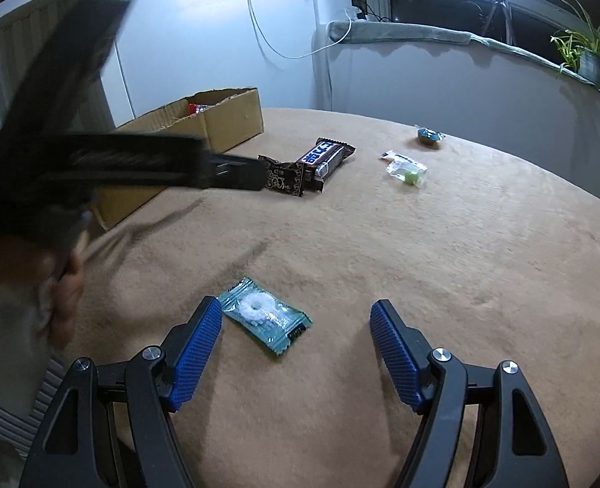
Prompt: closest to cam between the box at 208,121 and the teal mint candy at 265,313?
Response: The teal mint candy.

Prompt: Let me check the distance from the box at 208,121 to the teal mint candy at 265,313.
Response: 22.9 centimetres.

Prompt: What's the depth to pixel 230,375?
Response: 10.8 centimetres.

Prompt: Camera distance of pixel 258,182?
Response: 14.2 centimetres.

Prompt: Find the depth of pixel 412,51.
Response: 52.5 centimetres.

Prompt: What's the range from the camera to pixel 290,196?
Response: 21.1 centimetres.

